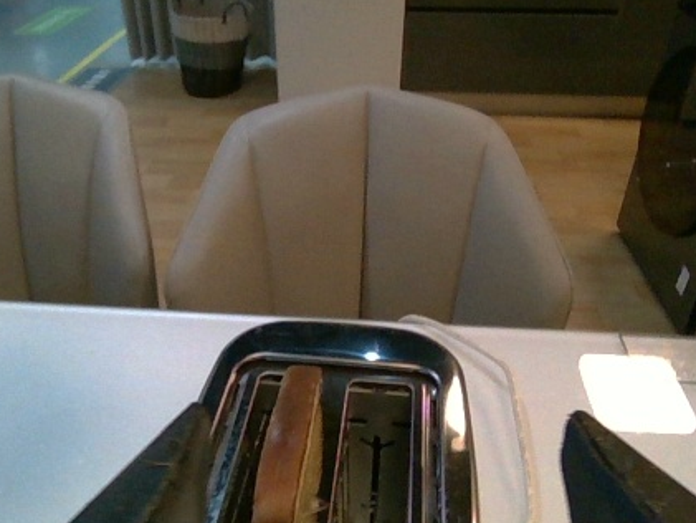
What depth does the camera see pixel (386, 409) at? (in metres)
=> About 0.390 metres from the camera.
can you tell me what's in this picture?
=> a shiny toaster with a slice of bread in one slot sits on a white table, with padded chairs behind it and a basket further back on the wooden floor.
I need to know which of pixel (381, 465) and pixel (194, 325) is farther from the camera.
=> Pixel (194, 325) is deeper.
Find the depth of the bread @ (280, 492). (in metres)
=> Around 0.283 metres.
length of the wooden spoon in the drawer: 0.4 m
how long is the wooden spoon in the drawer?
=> the wooden spoon is 0.4 m long.
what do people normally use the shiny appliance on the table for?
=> toasting bread
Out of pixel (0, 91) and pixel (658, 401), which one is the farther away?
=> Pixel (0, 91) is farther.
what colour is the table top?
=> white
